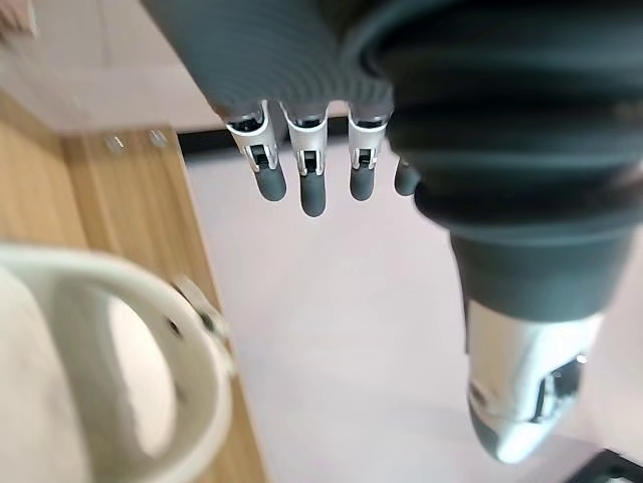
Taking 6 centimetres as the threshold, is the spot at (177, 466) beyond it from the camera?
A: No
B: Yes
B: Yes

Where along the depth axis is the spot at (556, 355), counting from the camera?
A: 13 centimetres
B: 6 centimetres
B: 6 centimetres

Depth to the spot at (311, 174), please.
A: 26 centimetres
B: 5 centimetres
C: 15 centimetres
D: 9 centimetres
C: 15 centimetres

I want to know how far the spot at (556, 355) is from the spot at (136, 291).
A: 19 centimetres
B: 41 centimetres
A: 19 centimetres

So how far is the spot at (429, 216) from the spot at (177, 466)?
A: 62 centimetres
B: 33 centimetres
C: 18 centimetres
C: 18 centimetres

Is the spot at (429, 216) nearer the camera than the spot at (11, 92), or is it the reverse?
A: the spot at (429, 216)
B: the spot at (11, 92)
A: the spot at (429, 216)

distance from camera to the spot at (136, 291)?
A: 68 centimetres
B: 17 centimetres
C: 43 centimetres
D: 27 centimetres
B: 17 centimetres

Tell me the distance from the viewpoint to the spot at (121, 265).
A: 17 centimetres
B: 2 centimetres
C: 9 centimetres
D: 4 centimetres
A: 17 centimetres

